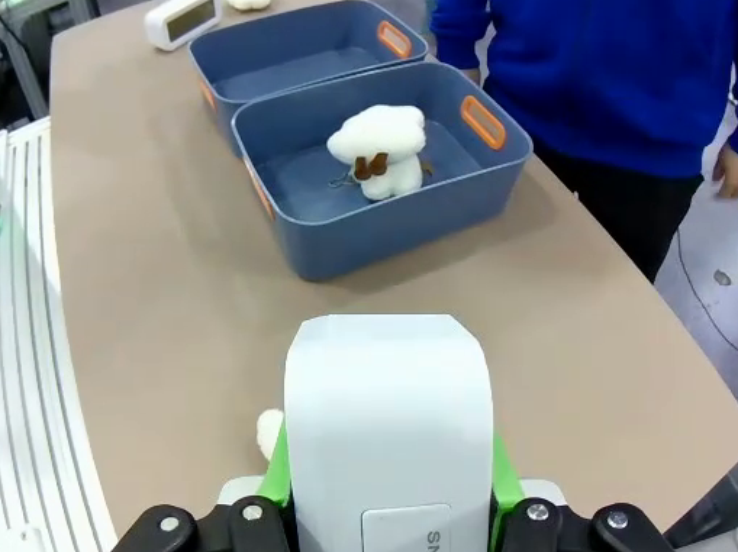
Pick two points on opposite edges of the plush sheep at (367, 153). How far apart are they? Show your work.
Physical span: about 8.8 cm
Opposite edges: (331, 153), (418, 153)
Span in the image = 418 - 331 = 87 px
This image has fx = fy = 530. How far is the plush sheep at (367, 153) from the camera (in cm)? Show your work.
Depth = focal length * physical span / span in the image = 530 * 8.8 / 87 = 53.6 cm
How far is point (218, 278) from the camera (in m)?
0.517
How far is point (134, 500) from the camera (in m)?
0.390
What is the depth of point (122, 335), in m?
0.475
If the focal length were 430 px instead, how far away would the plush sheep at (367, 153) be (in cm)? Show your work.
Depth = focal length * physical span / span in the image = 430 * 8.8 / 87 = 43.5 cm
